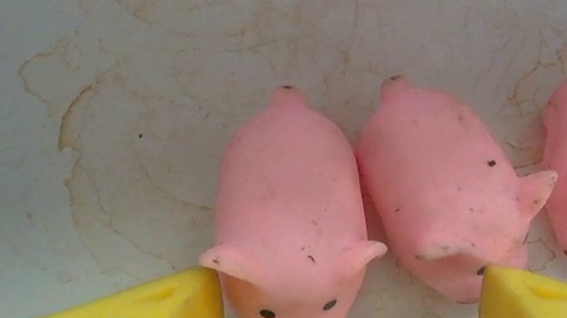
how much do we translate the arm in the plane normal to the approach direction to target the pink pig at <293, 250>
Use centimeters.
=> Left: 1.0 cm and up: 1.2 cm
